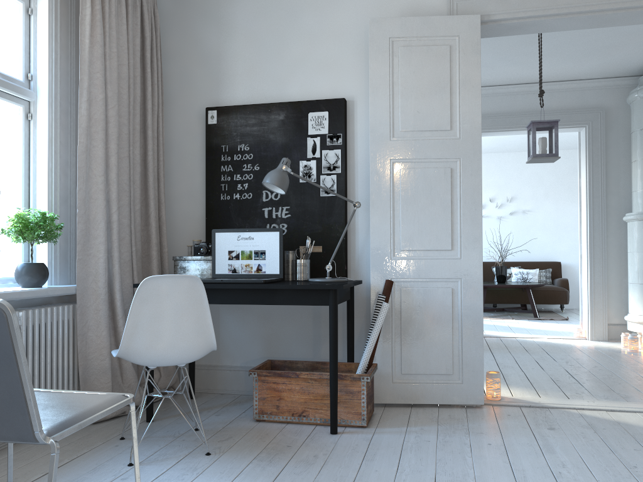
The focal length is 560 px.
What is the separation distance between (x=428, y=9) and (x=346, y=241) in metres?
1.53

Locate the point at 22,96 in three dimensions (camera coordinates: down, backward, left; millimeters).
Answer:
(-816, -2942, 1581)

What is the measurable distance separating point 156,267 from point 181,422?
99 cm

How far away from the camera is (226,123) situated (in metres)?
3.69

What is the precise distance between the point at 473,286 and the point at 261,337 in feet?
4.59

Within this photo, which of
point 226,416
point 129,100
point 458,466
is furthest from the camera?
point 129,100

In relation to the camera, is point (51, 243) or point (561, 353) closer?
point (51, 243)

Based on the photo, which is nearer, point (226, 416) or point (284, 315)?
point (226, 416)

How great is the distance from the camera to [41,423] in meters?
1.50

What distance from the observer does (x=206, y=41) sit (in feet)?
12.4

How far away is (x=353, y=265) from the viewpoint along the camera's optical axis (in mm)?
3550

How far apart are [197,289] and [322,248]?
1208 millimetres

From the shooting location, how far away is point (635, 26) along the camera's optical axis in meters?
4.63

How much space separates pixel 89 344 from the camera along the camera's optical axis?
3.03 metres

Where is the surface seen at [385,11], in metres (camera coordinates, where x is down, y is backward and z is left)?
(-1.52, -3.53, -0.41)

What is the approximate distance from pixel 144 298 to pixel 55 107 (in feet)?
4.52

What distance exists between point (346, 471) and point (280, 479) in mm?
284

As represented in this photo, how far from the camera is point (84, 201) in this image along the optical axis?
2975 millimetres

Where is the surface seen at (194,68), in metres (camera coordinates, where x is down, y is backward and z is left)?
(-1.25, -3.81, 0.87)

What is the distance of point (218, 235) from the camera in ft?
11.0

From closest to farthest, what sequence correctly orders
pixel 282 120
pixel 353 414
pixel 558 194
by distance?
pixel 353 414
pixel 282 120
pixel 558 194

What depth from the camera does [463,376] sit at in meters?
3.30

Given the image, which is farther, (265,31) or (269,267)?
(265,31)
